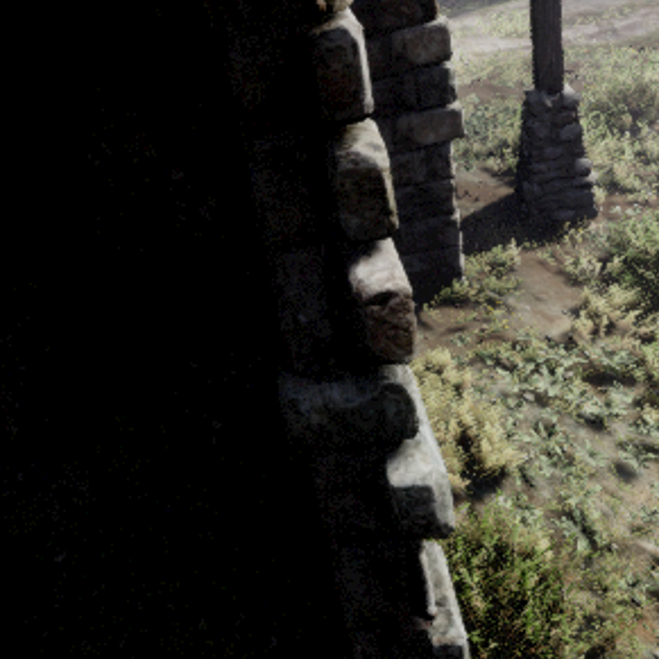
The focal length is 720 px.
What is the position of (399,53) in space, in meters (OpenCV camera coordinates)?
(0.66, -2.72, 7.01)

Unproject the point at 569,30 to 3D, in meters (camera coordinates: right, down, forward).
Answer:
(4.74, -6.15, 15.20)

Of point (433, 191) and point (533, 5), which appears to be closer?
point (433, 191)

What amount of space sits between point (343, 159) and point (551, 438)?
502 cm

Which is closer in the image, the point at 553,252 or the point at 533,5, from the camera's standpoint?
the point at 533,5

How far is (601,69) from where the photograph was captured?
42.8 ft

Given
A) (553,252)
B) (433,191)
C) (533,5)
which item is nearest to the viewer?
(433,191)

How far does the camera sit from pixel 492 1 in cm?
1854

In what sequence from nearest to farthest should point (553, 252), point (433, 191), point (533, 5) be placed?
point (433, 191)
point (533, 5)
point (553, 252)

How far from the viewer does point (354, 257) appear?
2861 millimetres

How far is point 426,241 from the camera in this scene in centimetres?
836

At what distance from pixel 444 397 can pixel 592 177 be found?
13.8 feet

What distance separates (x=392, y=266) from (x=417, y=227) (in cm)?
560

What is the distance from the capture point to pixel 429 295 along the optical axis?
877cm

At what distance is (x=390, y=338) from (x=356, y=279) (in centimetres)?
25

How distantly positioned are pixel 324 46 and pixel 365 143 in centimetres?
39

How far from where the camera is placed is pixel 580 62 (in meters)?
14.2

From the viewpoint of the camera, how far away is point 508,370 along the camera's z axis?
7.83 m

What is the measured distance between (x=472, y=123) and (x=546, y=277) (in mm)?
4245

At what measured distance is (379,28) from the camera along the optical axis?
6912 mm

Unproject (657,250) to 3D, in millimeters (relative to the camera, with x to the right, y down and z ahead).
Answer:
(3617, -990, 8994)

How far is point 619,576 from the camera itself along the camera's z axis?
5.99 metres
